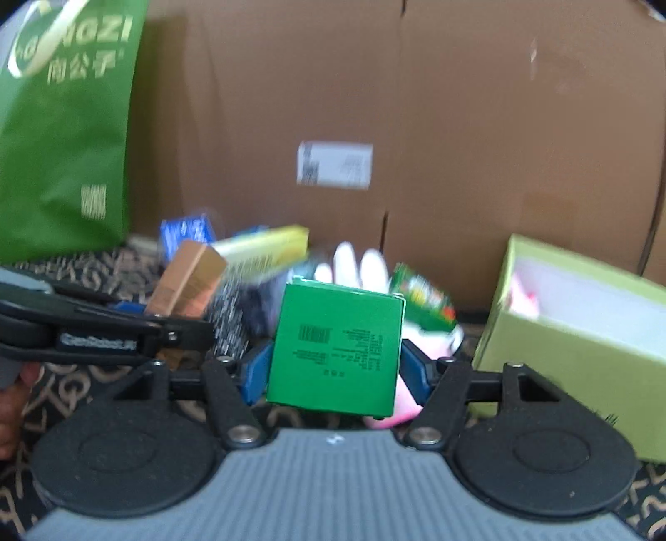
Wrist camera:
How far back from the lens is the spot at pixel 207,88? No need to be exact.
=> 32 cm.
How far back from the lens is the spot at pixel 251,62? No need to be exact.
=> 30 cm.
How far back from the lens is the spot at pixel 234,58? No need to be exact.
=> 30 cm.
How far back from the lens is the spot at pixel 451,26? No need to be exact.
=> 23 cm.
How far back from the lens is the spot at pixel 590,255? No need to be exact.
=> 28 cm.
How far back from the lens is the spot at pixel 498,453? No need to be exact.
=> 5 cm.
